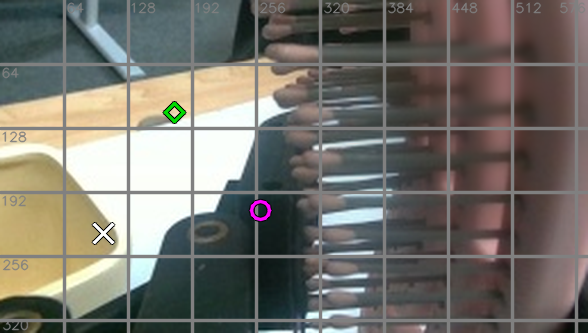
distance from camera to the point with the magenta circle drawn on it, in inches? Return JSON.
{"estimate_in": 3.1}
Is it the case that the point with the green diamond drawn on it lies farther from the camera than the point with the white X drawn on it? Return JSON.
{"estimate": true}
